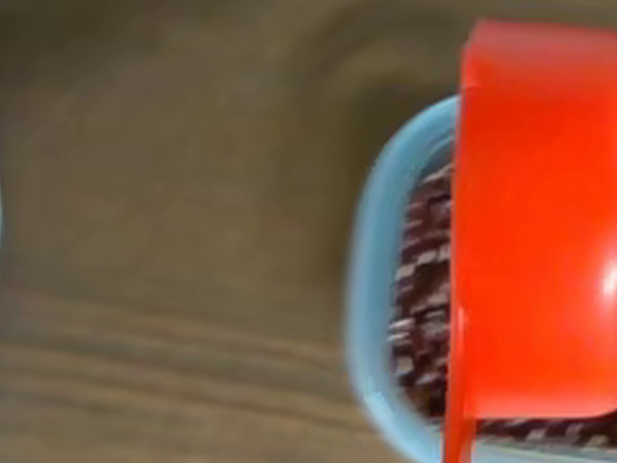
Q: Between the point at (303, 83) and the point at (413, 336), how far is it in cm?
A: Best guess: 12.3 cm.
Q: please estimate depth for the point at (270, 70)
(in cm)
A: Roughly 33.2 cm from the viewpoint.
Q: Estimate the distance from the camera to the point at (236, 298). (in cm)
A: I'd estimate 31.5 cm.
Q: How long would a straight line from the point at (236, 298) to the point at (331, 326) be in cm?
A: ~3.6 cm
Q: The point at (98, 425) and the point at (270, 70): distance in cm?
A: approx 14.6 cm
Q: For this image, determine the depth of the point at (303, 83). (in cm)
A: About 33.0 cm from the camera.
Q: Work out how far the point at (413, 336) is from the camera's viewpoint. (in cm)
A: 25.2 cm, roughly.
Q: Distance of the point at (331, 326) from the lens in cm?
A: 31.0 cm, roughly.
